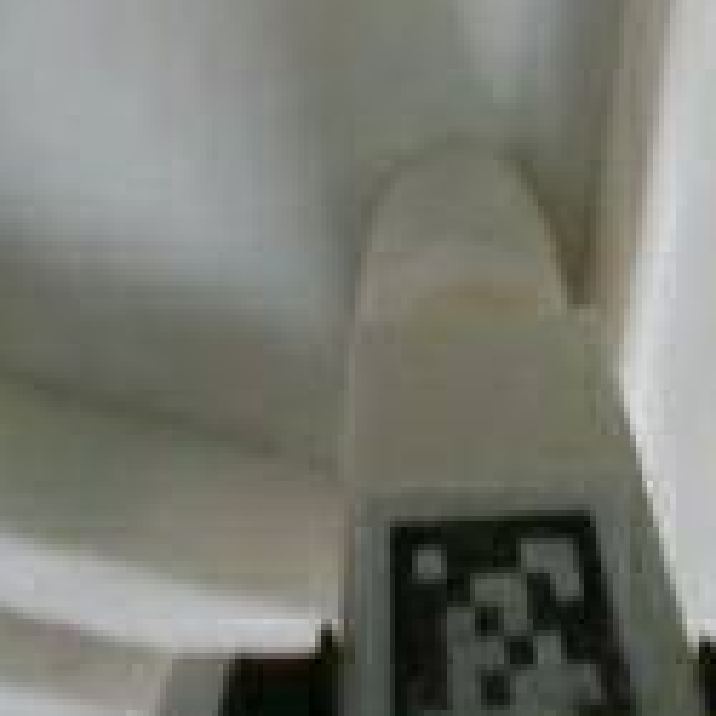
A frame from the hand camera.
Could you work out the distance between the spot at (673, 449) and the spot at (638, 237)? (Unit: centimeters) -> About 1.8 centimeters.
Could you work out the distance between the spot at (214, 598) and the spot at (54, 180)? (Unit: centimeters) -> About 4.6 centimeters.
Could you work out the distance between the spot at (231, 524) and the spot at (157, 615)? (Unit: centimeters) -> About 1.4 centimeters.
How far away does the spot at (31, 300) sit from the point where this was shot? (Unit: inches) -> Around 6.0 inches.
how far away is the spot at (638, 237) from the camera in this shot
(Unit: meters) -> About 0.114 meters from the camera.
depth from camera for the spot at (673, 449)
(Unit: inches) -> It's roughly 4.7 inches from the lens.
